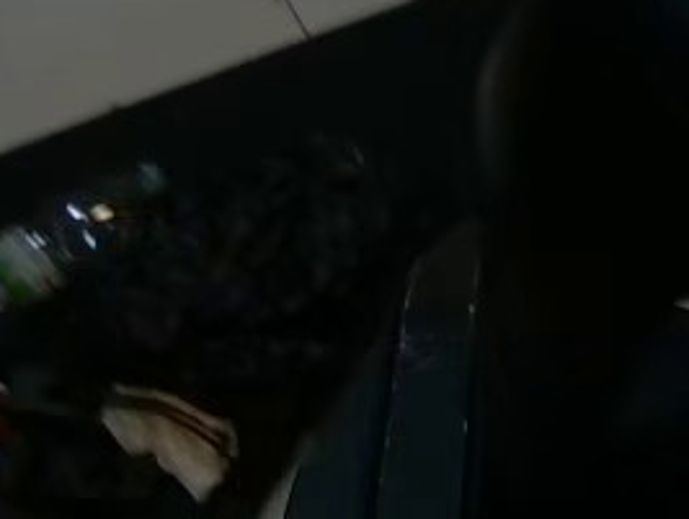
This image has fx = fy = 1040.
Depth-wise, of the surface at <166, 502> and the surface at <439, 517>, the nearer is the surface at <439, 517>.
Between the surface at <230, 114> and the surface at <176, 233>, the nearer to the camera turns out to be the surface at <176, 233>.
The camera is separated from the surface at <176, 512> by 79 cm.
